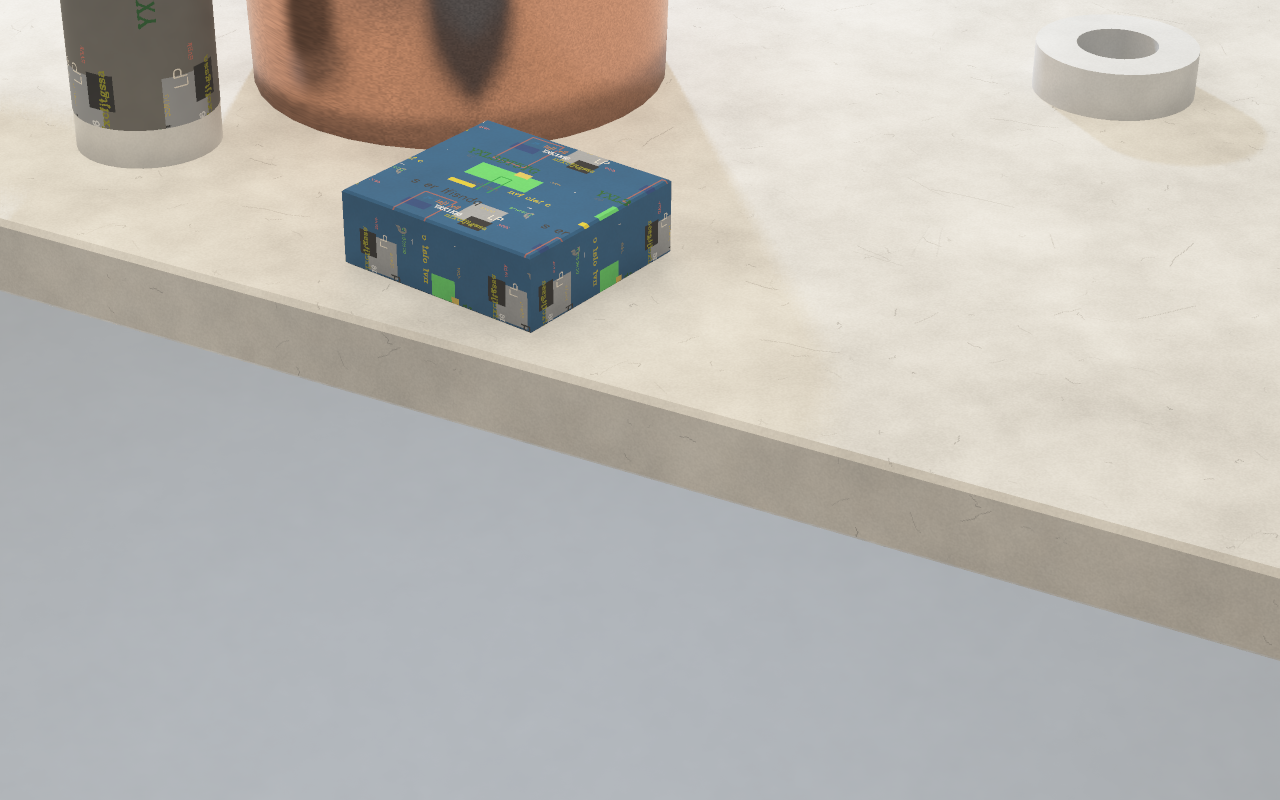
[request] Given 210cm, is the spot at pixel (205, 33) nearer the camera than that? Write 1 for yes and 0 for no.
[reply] 1
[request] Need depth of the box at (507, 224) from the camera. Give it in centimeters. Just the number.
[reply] 80.3
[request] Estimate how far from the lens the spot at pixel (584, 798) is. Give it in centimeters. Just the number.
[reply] 186.4
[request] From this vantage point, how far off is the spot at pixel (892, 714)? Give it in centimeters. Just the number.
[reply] 195.8
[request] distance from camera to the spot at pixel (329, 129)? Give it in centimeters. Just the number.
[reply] 93.2
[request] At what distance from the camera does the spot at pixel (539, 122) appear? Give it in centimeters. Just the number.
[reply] 92.4
